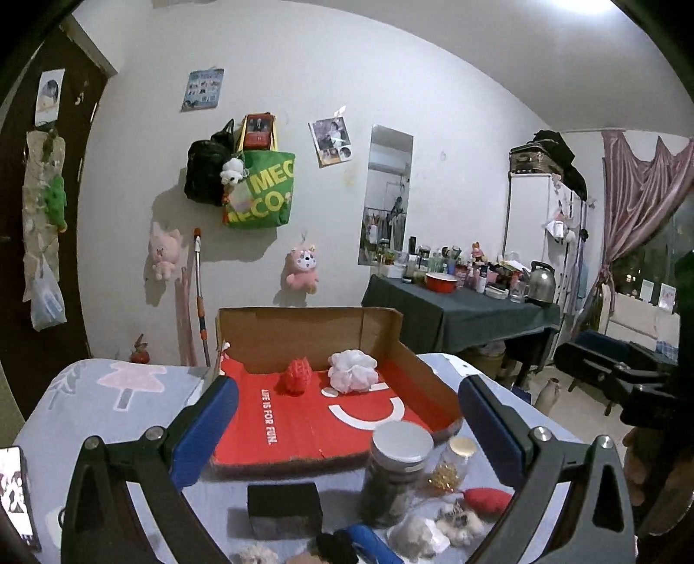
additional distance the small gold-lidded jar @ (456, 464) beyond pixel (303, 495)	0.048 metres
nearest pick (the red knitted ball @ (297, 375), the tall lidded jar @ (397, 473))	the tall lidded jar
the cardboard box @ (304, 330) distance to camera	0.507 metres
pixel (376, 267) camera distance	1.598 metres
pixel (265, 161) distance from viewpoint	1.048 metres
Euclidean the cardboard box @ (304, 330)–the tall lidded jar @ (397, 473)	0.353 metres
